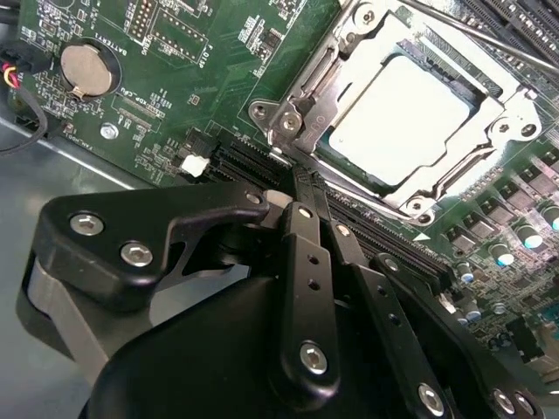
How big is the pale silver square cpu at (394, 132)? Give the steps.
Physical size ~ 4.3 cm
Edges: (365, 170), (437, 80)
Size in pixels = sqrt((437 - 365)**2 + (170 - 80)**2) = 115 px
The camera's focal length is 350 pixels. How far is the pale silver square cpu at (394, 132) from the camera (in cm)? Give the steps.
Depth = focal length * physical size / size in pixels = 350 * 4.3 / 115 = 13.1 cm
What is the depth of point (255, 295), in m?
0.081
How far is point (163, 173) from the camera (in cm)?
16.6
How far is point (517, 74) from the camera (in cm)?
12.6
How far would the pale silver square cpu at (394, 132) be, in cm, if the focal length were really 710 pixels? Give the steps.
Depth = focal length * physical size / size in pixels = 710 * 4.3 / 115 = 26.5 cm
